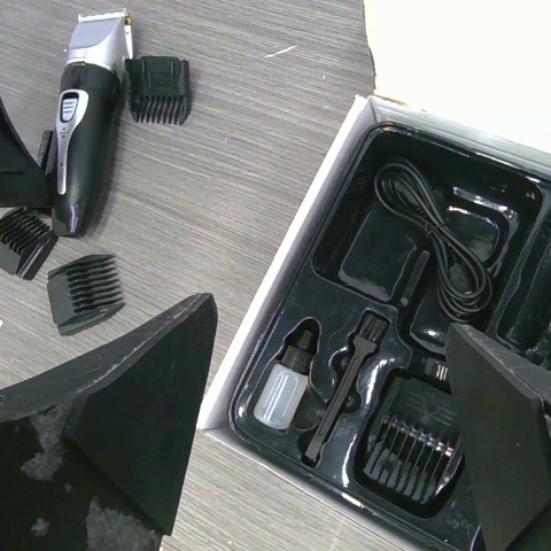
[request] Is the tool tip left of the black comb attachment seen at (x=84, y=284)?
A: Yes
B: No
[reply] B
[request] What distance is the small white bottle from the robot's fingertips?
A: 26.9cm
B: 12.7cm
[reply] B
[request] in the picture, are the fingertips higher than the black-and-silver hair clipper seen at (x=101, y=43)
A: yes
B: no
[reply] B
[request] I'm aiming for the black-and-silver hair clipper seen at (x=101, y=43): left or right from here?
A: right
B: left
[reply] B
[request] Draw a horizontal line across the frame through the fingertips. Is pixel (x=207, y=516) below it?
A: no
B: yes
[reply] B
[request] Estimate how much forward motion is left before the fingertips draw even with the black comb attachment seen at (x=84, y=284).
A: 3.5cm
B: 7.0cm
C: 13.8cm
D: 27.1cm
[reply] C
